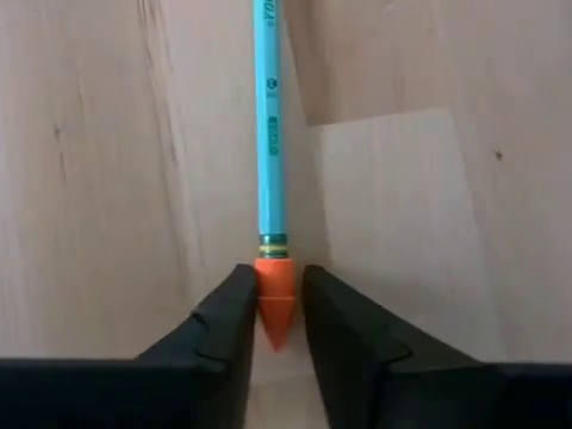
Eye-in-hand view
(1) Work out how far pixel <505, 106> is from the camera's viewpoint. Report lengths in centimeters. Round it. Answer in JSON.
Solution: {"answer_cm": 11}
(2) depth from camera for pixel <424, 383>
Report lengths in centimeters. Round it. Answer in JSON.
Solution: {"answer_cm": 5}
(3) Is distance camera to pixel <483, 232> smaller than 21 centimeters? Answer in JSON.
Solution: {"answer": true}
